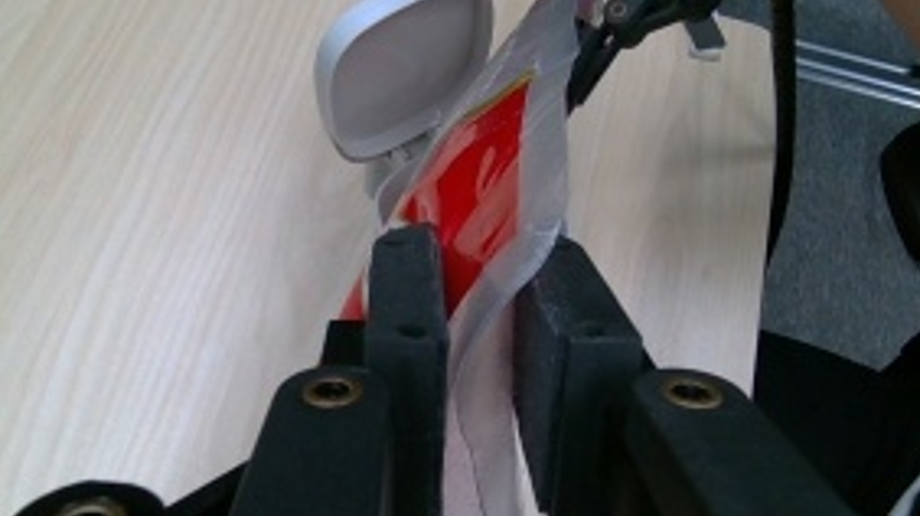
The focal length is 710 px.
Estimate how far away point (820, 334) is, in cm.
107.7
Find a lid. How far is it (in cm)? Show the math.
Location: (406, 47)
Endpoints: (321, 107), (491, 10)
Apparent size = sqrt((491 - 321)**2 + (107 - 10)**2) = 196 px
Real size ~ 7.7 cm
Distance from the camera = focal length * real size / apparent size = 710 * 7.7 / 196 = 27.9 cm
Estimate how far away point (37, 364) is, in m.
0.372
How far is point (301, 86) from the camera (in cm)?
44.6
